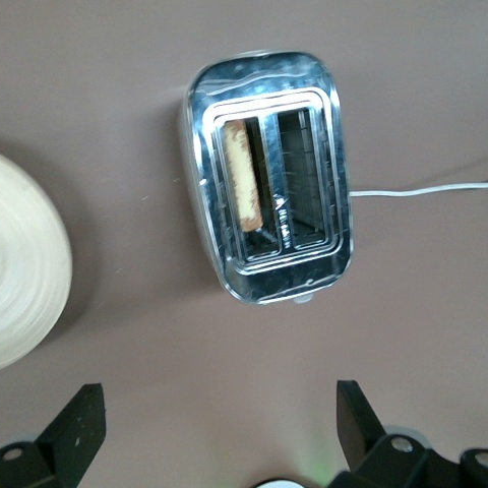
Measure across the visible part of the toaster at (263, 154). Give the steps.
Physical size ≈ 24.4 cm
Edge pixels: (252, 53), (280, 299)
Apparent size = √((280 − 252)² + (299 − 53)²) = 248 px
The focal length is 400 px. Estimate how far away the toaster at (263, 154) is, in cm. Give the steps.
Distance = focal length × physical size ÷ apparent size = 400 × 24.4 ÷ 248 = 39.4 cm
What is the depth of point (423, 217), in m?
0.642
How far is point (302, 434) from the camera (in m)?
0.681
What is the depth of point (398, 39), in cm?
57.2
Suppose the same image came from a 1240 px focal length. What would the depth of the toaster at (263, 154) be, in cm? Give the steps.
Distance = focal length × physical size ÷ apparent size = 1240 × 24.4 ÷ 248 = 122.0 cm
